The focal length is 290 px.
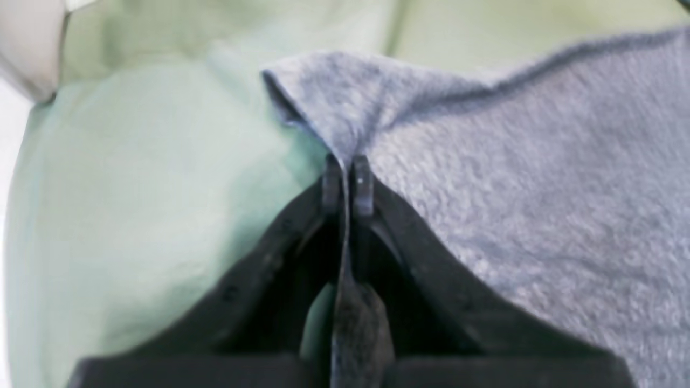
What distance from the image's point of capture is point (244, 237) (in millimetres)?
175

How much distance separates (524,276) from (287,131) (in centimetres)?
16.4

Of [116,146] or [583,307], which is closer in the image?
[583,307]

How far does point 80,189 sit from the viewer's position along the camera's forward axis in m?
0.19

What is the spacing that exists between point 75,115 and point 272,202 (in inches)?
6.85

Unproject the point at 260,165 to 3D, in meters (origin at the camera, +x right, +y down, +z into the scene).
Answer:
(-0.059, -0.021, 0.191)

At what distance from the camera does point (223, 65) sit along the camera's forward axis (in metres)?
0.23

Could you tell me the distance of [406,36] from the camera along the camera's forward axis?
227 mm

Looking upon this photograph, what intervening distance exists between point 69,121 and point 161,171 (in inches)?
3.71

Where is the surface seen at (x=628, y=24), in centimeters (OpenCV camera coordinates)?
(21.6, -13.4, 22.2)

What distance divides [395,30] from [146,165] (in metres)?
0.21

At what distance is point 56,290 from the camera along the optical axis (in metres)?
0.17

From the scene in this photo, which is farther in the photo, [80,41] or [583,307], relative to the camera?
[80,41]

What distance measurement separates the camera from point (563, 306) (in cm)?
14.1

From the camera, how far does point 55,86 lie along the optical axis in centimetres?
23.2

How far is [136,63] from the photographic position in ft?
0.77

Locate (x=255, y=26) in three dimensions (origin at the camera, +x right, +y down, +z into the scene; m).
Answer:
(-0.078, -0.139, 0.238)

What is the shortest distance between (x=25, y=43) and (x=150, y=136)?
0.436 feet

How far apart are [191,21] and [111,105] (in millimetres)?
96

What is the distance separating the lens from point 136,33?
24.7cm
